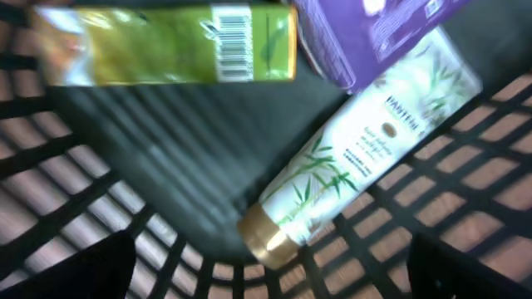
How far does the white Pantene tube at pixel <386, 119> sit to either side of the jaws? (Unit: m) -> For the fingers to line up with the white Pantene tube at pixel <386, 119>, the hand should shift 0.093 m right.
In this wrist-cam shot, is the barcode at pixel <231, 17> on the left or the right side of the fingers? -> The barcode at pixel <231, 17> lies to the gripper's left.
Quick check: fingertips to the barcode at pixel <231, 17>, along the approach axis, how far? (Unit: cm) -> To be level with the barcode at pixel <231, 17>, the gripper must still advance 9.3 cm.
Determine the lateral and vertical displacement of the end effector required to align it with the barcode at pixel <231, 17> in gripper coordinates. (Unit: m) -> To line the gripper up with the barcode at pixel <231, 17> in its own frame, it should move 0.019 m left and 0.073 m up.
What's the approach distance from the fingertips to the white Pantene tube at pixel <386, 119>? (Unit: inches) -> The remaining forward travel before the fingers are even with the white Pantene tube at pixel <386, 119> is 5.0 in.
